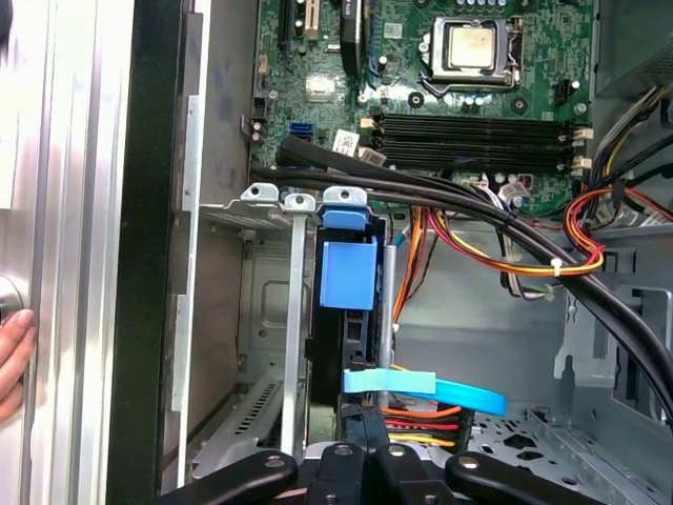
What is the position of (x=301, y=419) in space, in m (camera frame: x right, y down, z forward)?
(-0.014, 0.066, 0.169)

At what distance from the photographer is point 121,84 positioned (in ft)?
1.089

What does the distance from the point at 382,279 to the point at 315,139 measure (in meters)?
0.166

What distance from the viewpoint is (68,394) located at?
331 mm

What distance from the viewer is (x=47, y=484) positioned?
1.080 feet

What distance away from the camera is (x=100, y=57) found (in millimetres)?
332

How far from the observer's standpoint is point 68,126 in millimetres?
332

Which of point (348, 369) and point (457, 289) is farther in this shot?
point (457, 289)

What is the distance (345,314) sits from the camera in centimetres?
16.8

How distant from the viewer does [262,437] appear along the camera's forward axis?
210 mm

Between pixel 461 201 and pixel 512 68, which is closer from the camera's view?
pixel 461 201

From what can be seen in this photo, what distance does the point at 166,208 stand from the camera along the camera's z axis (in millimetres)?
150

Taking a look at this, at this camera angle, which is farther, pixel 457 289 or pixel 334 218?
pixel 457 289

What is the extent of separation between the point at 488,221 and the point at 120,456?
0.213m

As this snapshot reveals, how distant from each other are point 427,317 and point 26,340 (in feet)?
1.023

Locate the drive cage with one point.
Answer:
(283, 315)

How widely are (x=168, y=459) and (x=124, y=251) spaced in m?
0.080

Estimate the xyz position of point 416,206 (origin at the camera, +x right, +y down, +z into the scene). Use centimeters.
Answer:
(4.6, -2.9, 24.0)
